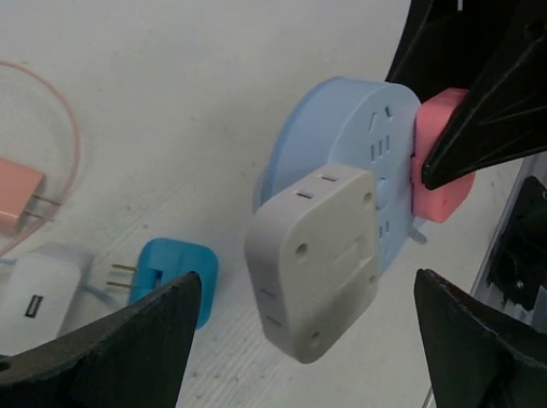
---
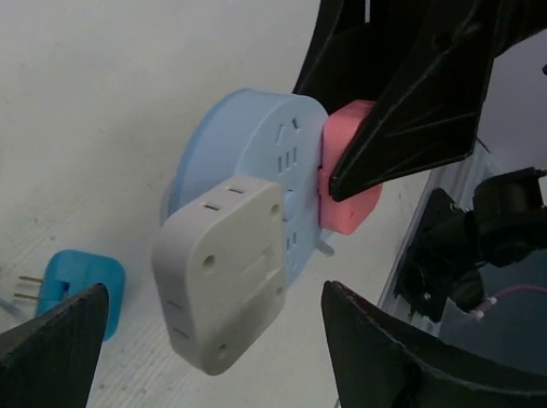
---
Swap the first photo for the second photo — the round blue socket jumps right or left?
left
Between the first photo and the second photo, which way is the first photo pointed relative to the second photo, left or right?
left
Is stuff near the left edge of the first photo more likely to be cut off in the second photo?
yes
